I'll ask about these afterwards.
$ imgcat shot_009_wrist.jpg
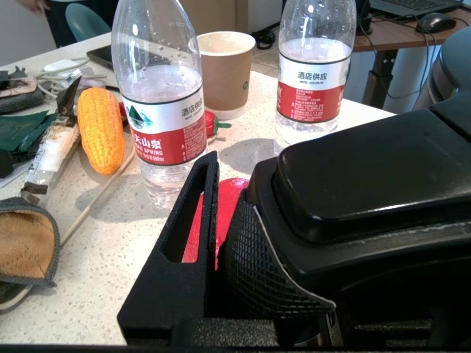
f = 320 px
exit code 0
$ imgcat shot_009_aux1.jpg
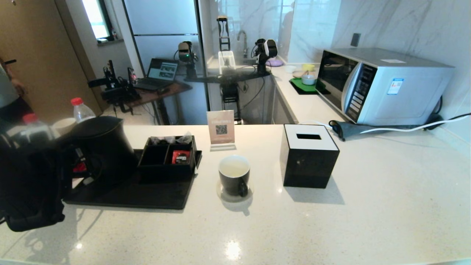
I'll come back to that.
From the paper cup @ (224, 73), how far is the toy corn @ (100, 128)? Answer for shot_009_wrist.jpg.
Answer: 15.4 cm
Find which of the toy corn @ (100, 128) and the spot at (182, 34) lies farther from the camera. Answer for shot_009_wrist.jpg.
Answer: the toy corn @ (100, 128)
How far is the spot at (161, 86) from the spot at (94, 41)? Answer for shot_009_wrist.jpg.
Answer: 56.5 cm
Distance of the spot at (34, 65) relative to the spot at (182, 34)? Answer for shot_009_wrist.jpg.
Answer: 49.5 cm
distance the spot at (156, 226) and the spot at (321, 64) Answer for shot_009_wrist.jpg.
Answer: 20.2 cm
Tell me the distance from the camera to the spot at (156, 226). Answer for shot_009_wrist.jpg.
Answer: 29.0 cm
